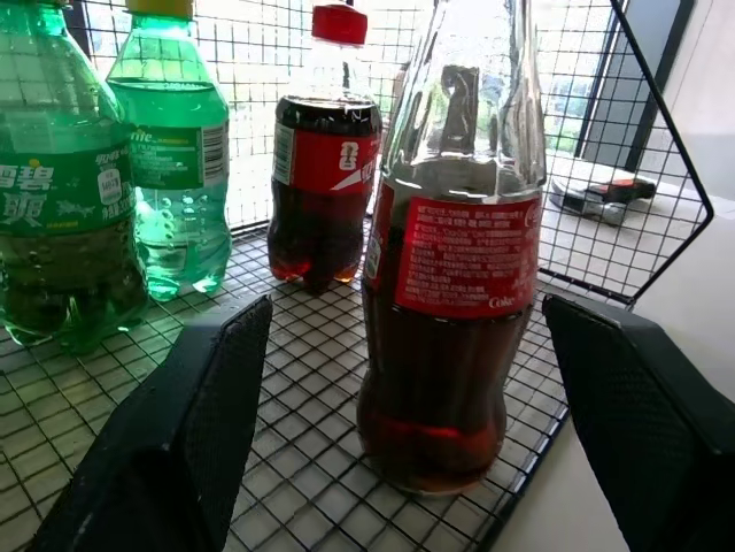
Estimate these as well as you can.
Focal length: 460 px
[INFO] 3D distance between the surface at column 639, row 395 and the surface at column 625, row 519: 1.9 cm
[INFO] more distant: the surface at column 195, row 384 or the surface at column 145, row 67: The surface at column 145, row 67
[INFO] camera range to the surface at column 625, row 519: 6.9 cm
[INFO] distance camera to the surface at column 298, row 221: 26.2 cm
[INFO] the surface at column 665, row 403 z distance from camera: 6.3 cm
